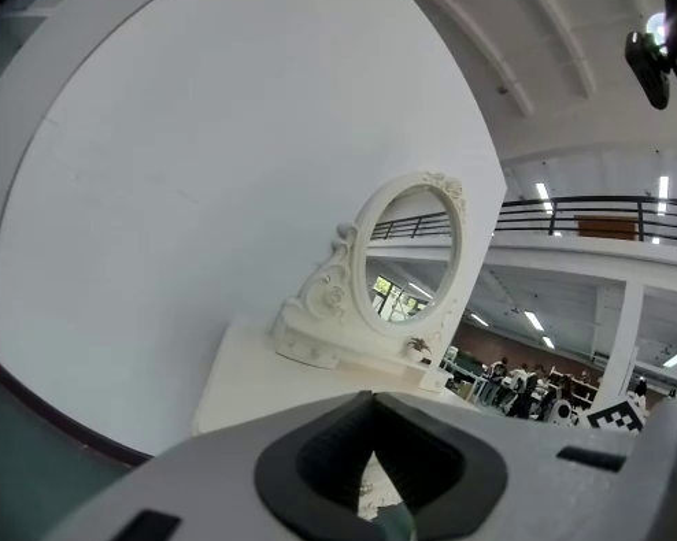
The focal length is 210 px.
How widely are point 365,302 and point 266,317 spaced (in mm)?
323

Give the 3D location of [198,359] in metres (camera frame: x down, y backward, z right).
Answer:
(0.253, -0.537, -0.430)

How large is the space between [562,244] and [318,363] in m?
3.244

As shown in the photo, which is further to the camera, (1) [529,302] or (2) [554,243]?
(1) [529,302]

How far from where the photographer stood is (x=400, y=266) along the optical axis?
80.2cm

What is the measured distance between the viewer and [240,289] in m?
0.586

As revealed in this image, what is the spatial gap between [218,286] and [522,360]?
709.8 centimetres

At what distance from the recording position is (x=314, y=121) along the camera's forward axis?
1.977 feet

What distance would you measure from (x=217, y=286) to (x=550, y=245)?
11.316ft

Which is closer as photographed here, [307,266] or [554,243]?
[307,266]

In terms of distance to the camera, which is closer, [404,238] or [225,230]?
[225,230]

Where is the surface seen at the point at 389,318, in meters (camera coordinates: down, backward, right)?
(0.189, -0.776, 0.201)

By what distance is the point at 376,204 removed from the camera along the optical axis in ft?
2.226

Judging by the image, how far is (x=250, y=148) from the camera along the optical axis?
557 millimetres

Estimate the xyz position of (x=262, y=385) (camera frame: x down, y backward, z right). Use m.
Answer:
(0.206, -0.339, -0.145)

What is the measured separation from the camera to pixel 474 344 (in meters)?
5.078

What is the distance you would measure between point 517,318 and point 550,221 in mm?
3179

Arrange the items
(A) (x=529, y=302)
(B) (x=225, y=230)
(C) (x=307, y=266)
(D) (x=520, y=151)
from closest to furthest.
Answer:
(B) (x=225, y=230), (C) (x=307, y=266), (D) (x=520, y=151), (A) (x=529, y=302)

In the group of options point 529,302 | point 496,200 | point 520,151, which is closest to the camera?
point 496,200

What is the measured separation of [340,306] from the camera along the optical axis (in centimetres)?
66.2

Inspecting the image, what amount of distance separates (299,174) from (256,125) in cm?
20.1

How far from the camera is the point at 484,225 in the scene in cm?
95.8

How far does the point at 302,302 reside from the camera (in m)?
0.629
